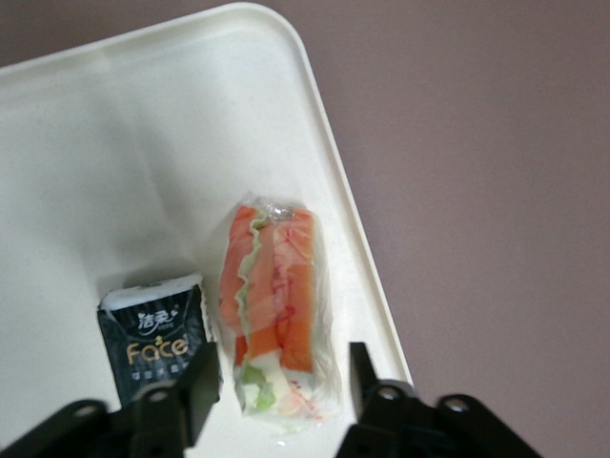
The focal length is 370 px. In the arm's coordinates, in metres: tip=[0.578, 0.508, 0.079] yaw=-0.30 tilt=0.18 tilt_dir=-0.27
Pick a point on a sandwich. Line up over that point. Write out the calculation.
Sandwich: at (272, 306)
Where the gripper would land: (281, 335)
Gap right in the picture ≈ -0.004 m
Gap up in the picture ≈ 0.013 m
Picture right, in the arm's axes = (cos(yaw), sin(yaw)) = (cos(-0.30), sin(-0.30)) = (0.955, -0.296)
Picture up, in the arm's axes = (-sin(yaw), cos(yaw)) = (0.296, 0.955)
Move = gap right * picture right + gap up * picture up = -0.004 * (0.955, -0.296) + 0.013 * (0.296, 0.955) = (0.000, 0.014) m
New position = tip + move = (0.578, 0.508) + (0.000, 0.014) = (0.578, 0.522) m
Distance to move = sqrt(0.000^2 + 0.014^2) = 0.014 m
Lined up before the move (within 0.02 m)? 0.014 < 0.02, so yes
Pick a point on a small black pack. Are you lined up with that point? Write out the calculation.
Small black pack: at (157, 334)
Where the gripper would land: (281, 335)
Gap right in the picture ≈ -0.066 m
Gap up in the picture ≈ -0.008 m
Picture right, in the arm's axes = (cos(yaw), sin(yaw)) = (cos(-0.30), sin(-0.30)) = (0.955, -0.296)
Picture up, in the arm's axes = (-sin(yaw), cos(yaw)) = (0.296, 0.955)
Move = gap right * picture right + gap up * picture up = -0.066 * (0.955, -0.296) + (-0.008) * (0.296, 0.955) = (-0.065, 0.012) m
New position = tip + move = (0.578, 0.508) + (-0.065, 0.012) = (0.513, 0.520) m
Distance to move = sqrt((-0.065)^2 + 0.012^2) = 0.066 m
Lined up (within 0.02 m)? 0.066 >= 0.02, so no
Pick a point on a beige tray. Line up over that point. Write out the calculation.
Beige tray: at (143, 143)
Where the gripper would land: (281, 335)
Gap right in the picture ≈ -0.072 m
Gap up in the picture ≈ 0.098 m
Picture right, in the arm's axes = (cos(yaw), sin(yaw)) = (cos(-0.30), sin(-0.30)) = (0.955, -0.296)
Picture up, in the arm's axes = (-sin(yaw), cos(yaw)) = (0.296, 0.955)
Move = gap right * picture right + gap up * picture up = -0.072 * (0.955, -0.296) + 0.098 * (0.296, 0.955) = (-0.040, 0.115) m
New position = tip + move = (0.578, 0.508) + (-0.040, 0.115) = (0.538, 0.623) m
Distance to move = sqrt((-0.040)^2 + 0.115^2) = 0.122 m
Lined up before the move (within 0.02 m)? 0.122 >= 0.02, so no
